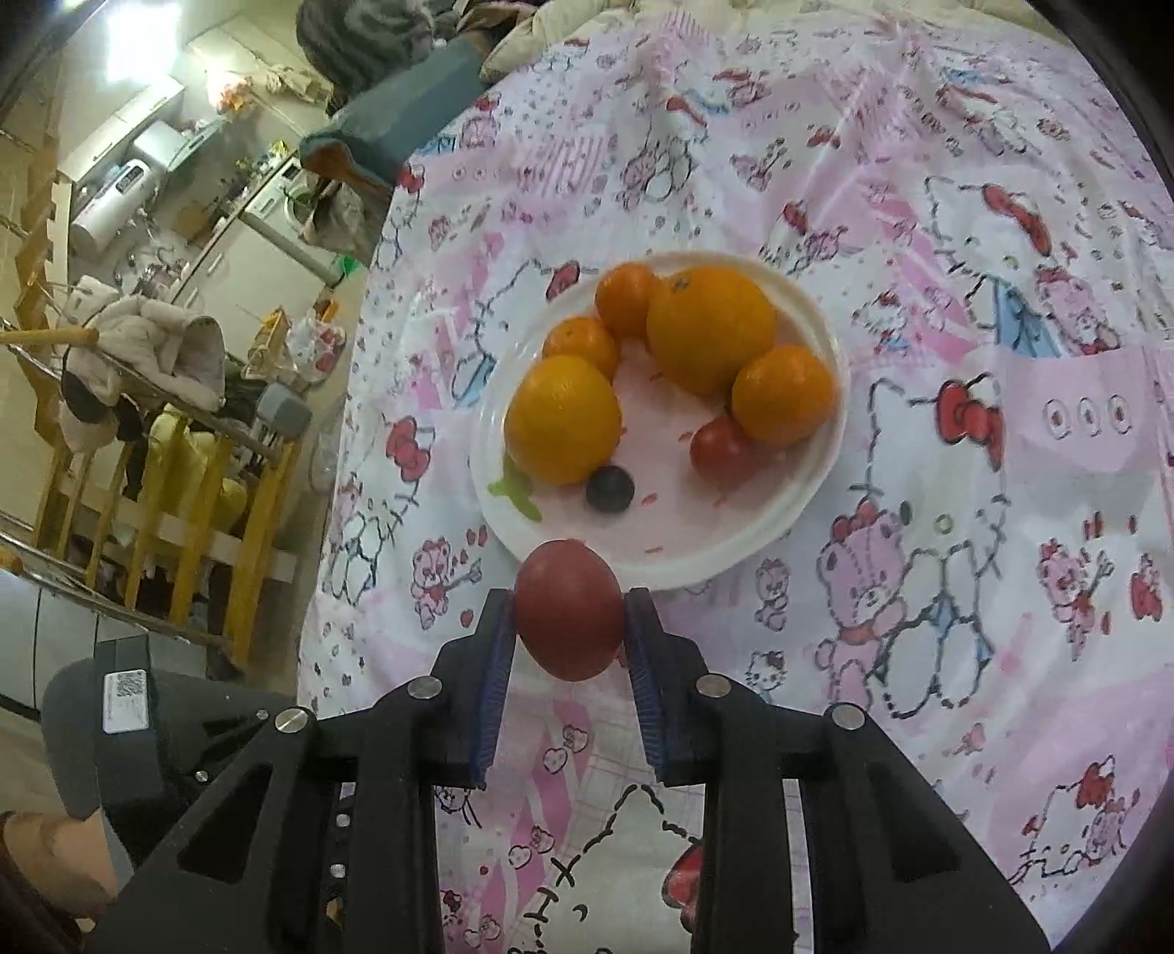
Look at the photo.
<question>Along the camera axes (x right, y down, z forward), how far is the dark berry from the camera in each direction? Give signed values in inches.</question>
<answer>(0.8, -0.1, 8.4)</answer>
